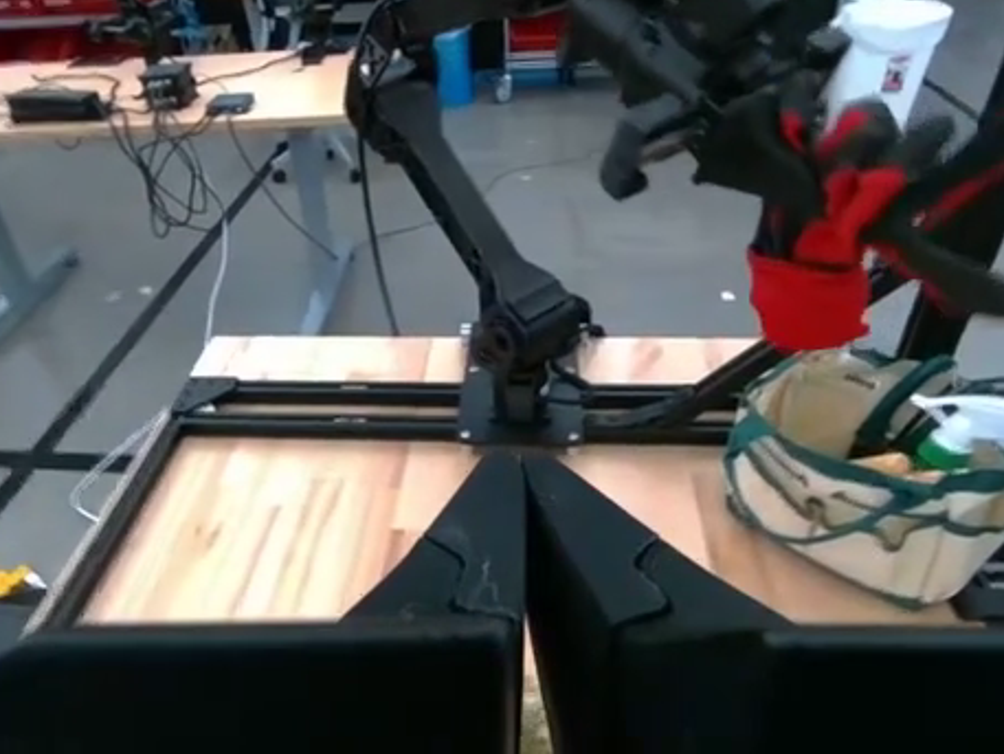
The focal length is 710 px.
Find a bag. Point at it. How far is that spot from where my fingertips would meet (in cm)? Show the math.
Where the fingertips would meet: pixel (522, 489), depth: about 11.0 cm
Bag: pixel (906, 535), depth: about 49.6 cm
Forward = object depth - fingertip depth = 49.6 - 11.0 = 38.6 cm
Right of the fingertips: about 30.7 cm
Down from the fingertips: about 10.1 cm
Distance = sqrt(forward^2 + right^2 + down^2) = sqrt(38.6^2 + 30.7^2 + 10.1^2) = 50.3 cm
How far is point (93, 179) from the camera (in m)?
3.75
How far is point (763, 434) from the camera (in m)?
0.53
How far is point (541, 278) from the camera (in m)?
0.66
